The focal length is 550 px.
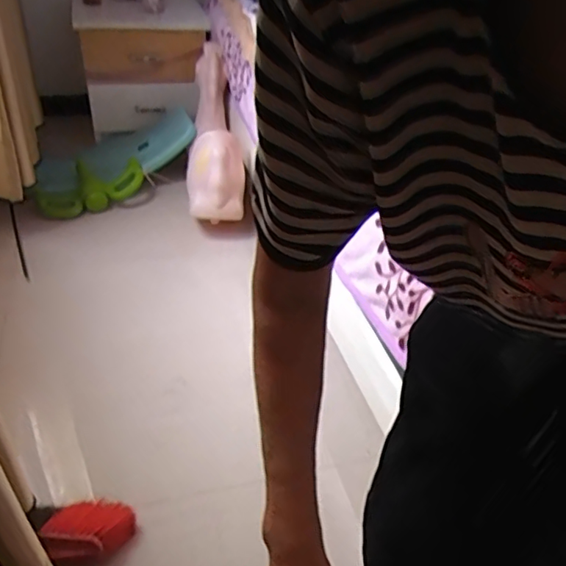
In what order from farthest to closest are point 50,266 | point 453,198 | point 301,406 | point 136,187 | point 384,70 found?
point 136,187, point 50,266, point 301,406, point 453,198, point 384,70

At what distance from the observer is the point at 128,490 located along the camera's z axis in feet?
3.543

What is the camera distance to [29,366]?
5.315 feet

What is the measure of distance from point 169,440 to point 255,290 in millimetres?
914

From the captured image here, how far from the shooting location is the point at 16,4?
1419mm

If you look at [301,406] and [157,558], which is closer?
[301,406]

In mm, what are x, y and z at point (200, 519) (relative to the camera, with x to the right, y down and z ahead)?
(-159, 455, 1054)

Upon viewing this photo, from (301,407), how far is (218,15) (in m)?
1.745

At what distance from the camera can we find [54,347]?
169.7cm

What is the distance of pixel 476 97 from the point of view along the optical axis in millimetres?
236

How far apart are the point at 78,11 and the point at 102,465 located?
4.549 ft

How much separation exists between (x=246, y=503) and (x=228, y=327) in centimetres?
63.1

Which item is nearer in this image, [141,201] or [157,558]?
[157,558]

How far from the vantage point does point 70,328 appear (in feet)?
5.688

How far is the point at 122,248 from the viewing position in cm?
179.1

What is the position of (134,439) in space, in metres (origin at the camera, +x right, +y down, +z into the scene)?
(-0.327, 0.345, 1.211)

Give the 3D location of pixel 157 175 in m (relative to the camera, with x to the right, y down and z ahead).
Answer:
(-0.442, -0.379, 1.930)

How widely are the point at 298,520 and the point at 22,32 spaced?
163.6 centimetres

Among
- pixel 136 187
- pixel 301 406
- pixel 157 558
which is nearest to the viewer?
pixel 301 406

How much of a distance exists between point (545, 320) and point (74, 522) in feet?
3.026

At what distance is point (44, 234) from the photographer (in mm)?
1732

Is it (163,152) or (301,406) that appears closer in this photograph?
(301,406)

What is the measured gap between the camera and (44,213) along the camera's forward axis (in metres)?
1.814
